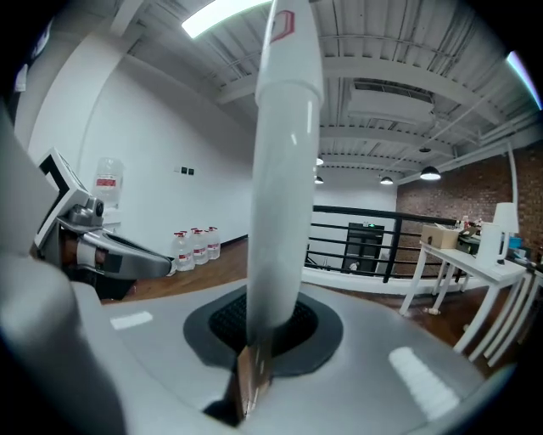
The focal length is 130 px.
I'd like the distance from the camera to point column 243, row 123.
about 2537 millimeters

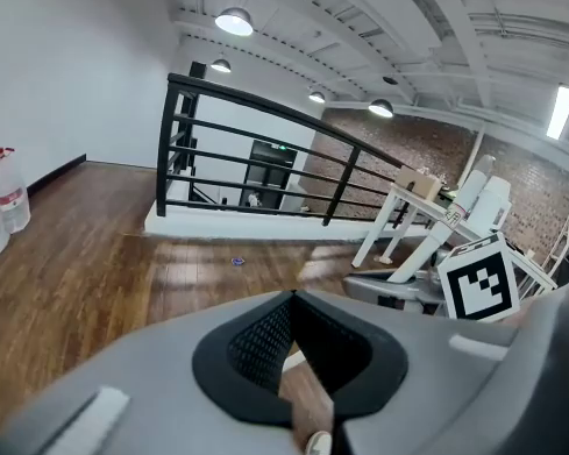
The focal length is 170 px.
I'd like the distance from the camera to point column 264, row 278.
about 1067 millimeters

